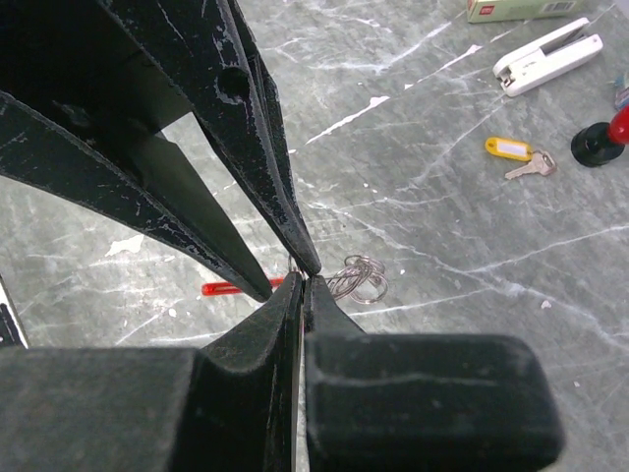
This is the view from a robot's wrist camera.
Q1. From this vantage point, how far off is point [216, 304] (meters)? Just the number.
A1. 0.373

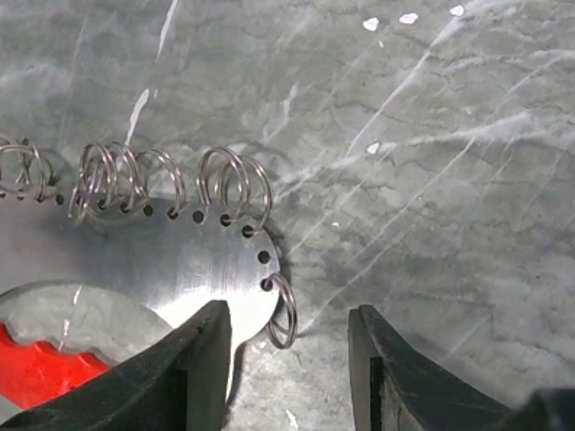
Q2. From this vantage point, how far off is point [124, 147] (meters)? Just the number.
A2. 0.203

